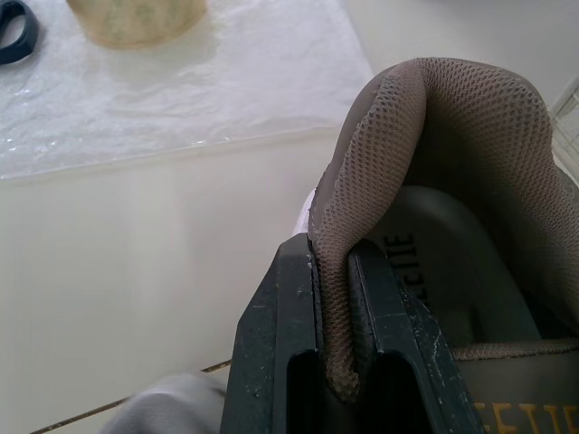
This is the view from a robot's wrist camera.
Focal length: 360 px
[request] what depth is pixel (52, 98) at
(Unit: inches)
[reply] 8.8 in.
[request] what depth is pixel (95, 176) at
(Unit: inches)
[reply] 7.6 in.
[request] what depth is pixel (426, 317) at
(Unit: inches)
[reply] 2.5 in.
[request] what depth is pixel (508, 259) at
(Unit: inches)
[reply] 3.5 in.
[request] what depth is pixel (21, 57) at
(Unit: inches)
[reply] 9.6 in.
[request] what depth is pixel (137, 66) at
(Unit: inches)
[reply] 9.3 in.
